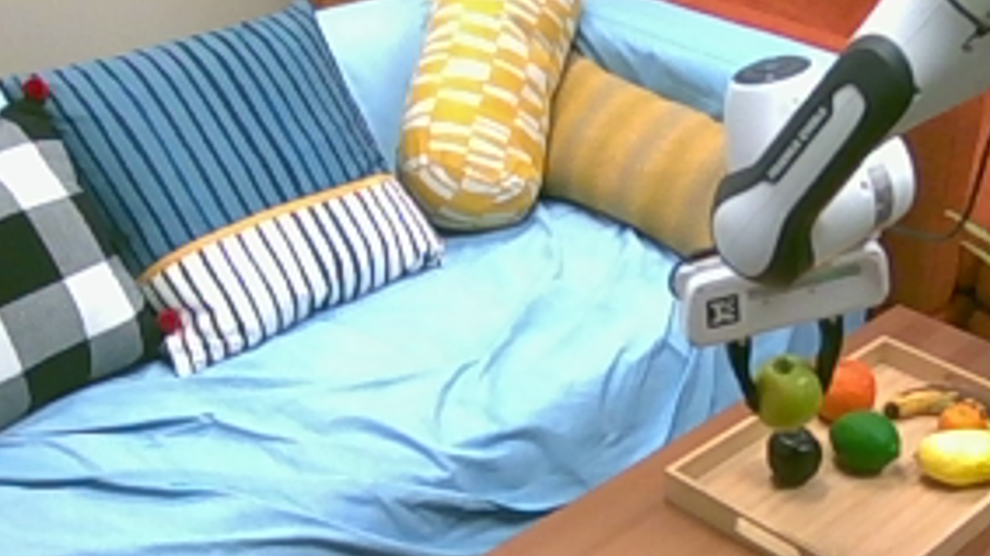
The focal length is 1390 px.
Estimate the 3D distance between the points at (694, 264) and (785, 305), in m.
0.099
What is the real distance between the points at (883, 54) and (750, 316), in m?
0.381
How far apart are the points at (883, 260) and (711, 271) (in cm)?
16.0
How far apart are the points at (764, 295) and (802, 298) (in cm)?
3.8
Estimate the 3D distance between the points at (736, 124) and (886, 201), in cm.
14.5
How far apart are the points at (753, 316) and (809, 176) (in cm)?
27.6
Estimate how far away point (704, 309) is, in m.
1.266
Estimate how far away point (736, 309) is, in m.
1.275
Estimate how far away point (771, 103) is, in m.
1.136
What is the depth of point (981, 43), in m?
0.915
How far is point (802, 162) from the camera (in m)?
1.017
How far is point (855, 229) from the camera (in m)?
1.106
